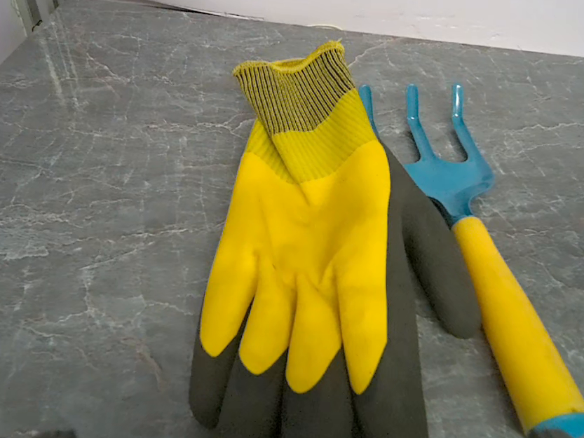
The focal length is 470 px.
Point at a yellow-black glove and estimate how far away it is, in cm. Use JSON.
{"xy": [330, 223], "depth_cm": 23.1}
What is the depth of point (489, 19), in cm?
44.6
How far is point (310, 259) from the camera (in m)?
0.21
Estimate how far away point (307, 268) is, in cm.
21.0
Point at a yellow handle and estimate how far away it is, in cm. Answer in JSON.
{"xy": [549, 405], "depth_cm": 17.9}
